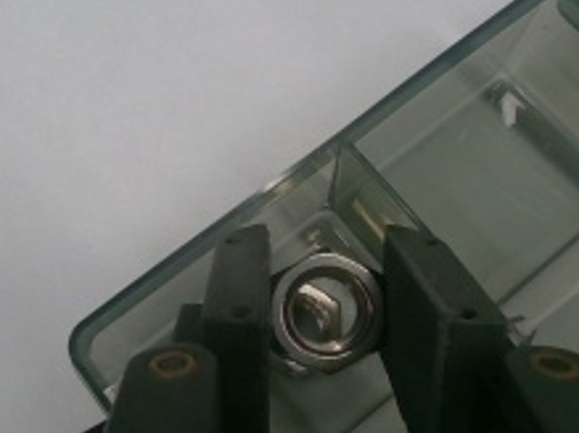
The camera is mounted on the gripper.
Prompt: Estimate the camera's range to pixel (19, 59). Report lengths in meters. Leave out the unit.
Response: 0.16

Prompt: Camera-to-pixel (260, 149) range, in meters? Leave out the unit.
Response: 0.16

Prompt: i need the depth for pixel (572, 201)
Report lengths in meters. Leave out the unit.
Response: 0.15

Prompt: Guess how far pixel (413, 1) is from the lens. Report lengths in meters. Leave out the unit.
Response: 0.17

Prompt: Report the depth value at pixel (17, 231). Report lengths in meters. Leave out the unit.
Response: 0.15

Prompt: Pixel (14, 6) — depth, in meters? Leave out the unit.
Response: 0.17

Prompt: More than 0.1m between the camera and pixel (99, 165)? (yes/no)
Response: Yes

